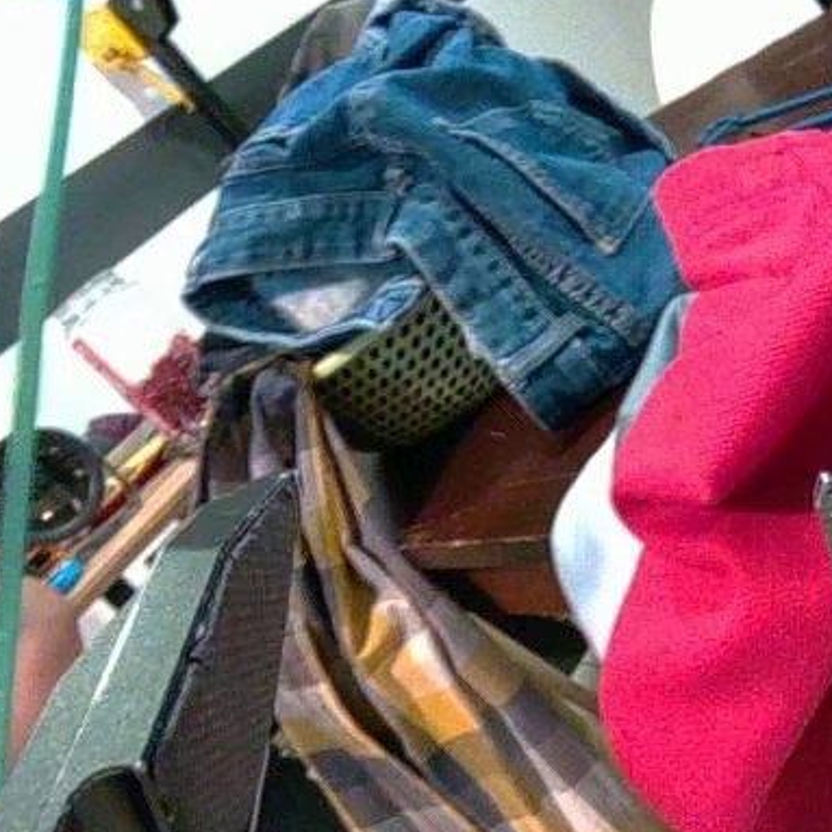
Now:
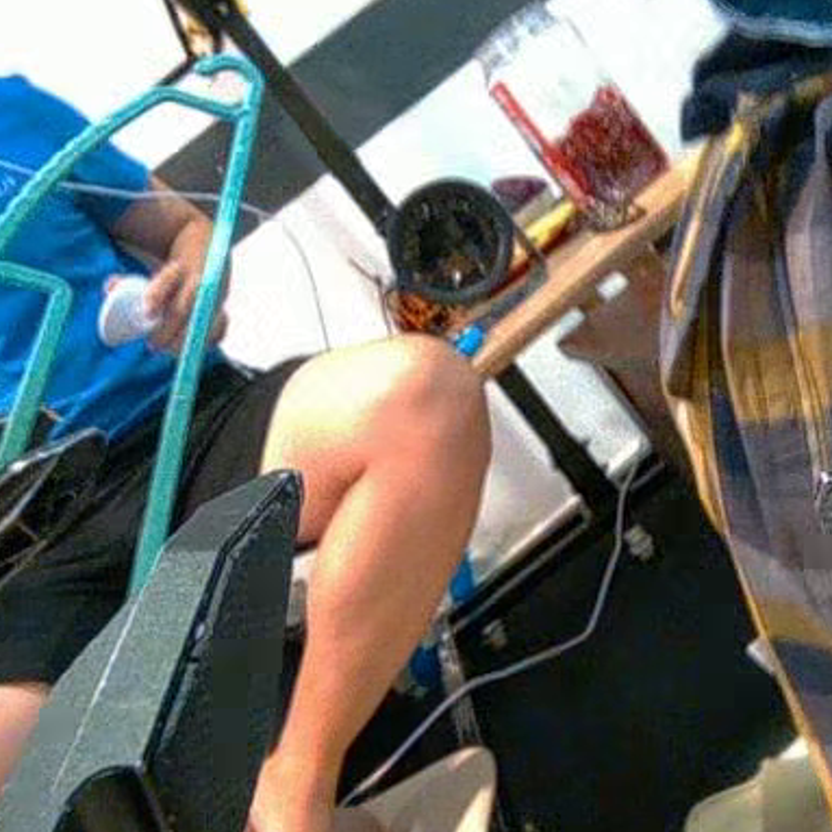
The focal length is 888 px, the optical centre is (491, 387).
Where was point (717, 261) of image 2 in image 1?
[204, 487]
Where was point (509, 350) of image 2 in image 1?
[105, 576]
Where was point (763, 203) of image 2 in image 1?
[238, 442]
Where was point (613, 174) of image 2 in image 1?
[195, 408]
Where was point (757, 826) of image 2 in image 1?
out of view
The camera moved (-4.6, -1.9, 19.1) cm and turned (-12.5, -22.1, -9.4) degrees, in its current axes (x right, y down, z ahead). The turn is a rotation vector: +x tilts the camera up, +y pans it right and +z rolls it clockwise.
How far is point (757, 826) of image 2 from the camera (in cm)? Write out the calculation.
Same point in image 1: out of view, so can't triangulate
Estimated depth ≈ 112.9 cm
